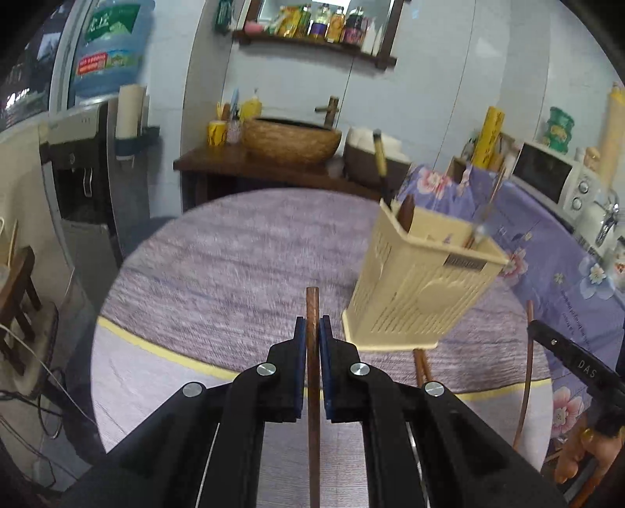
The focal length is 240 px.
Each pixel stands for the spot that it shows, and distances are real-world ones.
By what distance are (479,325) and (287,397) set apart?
0.394 metres

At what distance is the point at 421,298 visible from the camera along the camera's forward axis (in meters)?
0.208

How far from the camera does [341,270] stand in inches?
14.69

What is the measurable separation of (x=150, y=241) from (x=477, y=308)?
0.581 meters

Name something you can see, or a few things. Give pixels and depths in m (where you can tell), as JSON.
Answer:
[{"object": "woven basin", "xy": [291, 143], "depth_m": 0.705}, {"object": "cream slotted utensil holder", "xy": [422, 281], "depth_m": 0.194}, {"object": "round purple-clothed table", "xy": [234, 254], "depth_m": 0.348}, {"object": "water dispenser", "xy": [86, 176]}, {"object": "brown chopstick", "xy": [313, 305]}, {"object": "dark wooden stand", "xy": [234, 164], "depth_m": 0.712}]

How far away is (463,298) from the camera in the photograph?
21.5cm

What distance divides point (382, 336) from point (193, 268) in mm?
262

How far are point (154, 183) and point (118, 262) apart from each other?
346 millimetres

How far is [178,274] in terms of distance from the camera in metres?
0.290

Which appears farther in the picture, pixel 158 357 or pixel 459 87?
pixel 459 87

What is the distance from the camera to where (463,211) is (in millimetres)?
807

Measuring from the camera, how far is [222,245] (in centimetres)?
36.0

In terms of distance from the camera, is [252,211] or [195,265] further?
[252,211]

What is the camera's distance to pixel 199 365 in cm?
20.4

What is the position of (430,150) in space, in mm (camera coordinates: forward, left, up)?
(1101, -647, 616)

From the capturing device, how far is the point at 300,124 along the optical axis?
0.937 m

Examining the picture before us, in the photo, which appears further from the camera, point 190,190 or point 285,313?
point 190,190

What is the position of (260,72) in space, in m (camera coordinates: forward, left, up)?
(0.852, 0.248, 0.902)
